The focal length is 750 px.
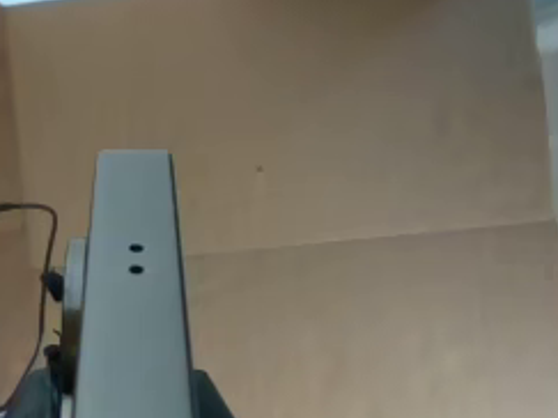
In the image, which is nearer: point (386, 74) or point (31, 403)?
point (31, 403)

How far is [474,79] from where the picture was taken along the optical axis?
3.695 ft

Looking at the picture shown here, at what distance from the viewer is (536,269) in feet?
3.803

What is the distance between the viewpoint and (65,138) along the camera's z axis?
43.11 inches

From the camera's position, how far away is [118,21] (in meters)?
1.084

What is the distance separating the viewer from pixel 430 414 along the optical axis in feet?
3.845

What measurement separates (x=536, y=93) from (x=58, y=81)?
27.26 inches

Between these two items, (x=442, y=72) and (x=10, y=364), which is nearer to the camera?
(x=10, y=364)

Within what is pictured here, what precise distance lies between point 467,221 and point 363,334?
0.723 feet

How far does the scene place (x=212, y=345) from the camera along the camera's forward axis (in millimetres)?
1135

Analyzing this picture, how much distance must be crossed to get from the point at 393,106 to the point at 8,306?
2.027 ft

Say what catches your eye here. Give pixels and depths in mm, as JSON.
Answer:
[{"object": "tan wall panel", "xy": [363, 191], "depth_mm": 1134}]

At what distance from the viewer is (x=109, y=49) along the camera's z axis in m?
1.087

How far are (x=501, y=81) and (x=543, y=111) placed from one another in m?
0.071

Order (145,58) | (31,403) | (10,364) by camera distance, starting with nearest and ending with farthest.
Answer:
1. (31,403)
2. (10,364)
3. (145,58)

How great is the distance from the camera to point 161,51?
109.2 centimetres

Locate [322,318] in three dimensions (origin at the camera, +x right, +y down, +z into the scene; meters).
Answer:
(0.058, 0.158, 1.147)

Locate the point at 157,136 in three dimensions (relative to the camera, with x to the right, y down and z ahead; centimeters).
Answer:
(-18.3, -10.8, 110.5)
